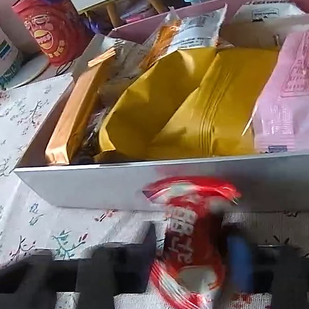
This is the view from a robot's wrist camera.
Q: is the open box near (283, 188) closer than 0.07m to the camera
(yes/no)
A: No
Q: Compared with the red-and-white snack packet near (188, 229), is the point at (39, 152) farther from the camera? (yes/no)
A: Yes
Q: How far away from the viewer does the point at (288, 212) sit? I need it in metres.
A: 0.165m
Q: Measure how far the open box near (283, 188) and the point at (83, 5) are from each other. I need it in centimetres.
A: 115.0cm
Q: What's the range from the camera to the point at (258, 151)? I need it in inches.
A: 6.3in
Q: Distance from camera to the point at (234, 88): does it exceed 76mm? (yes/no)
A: Yes
